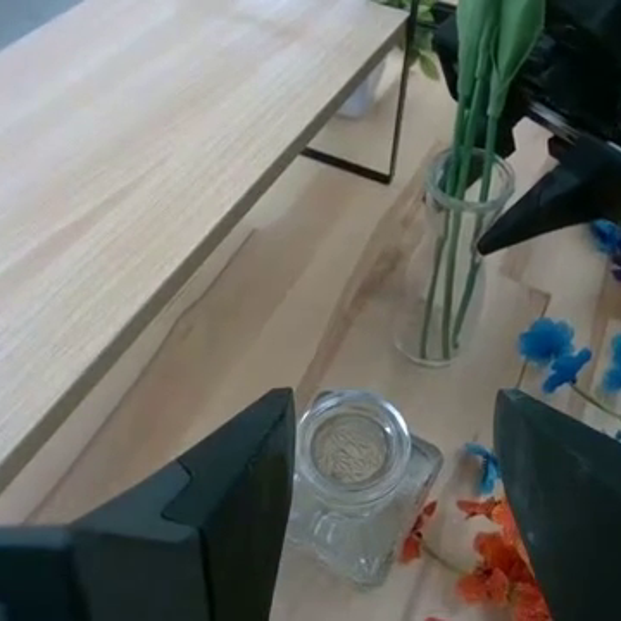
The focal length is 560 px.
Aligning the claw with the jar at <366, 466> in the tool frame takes 0.3 centimetres left and 6.9 centimetres down.
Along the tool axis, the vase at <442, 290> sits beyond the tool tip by 21.9 centimetres.
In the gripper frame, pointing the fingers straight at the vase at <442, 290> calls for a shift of 4.6 centimetres right and 4.4 centimetres down.
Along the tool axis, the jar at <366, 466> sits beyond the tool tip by 8.0 centimetres.
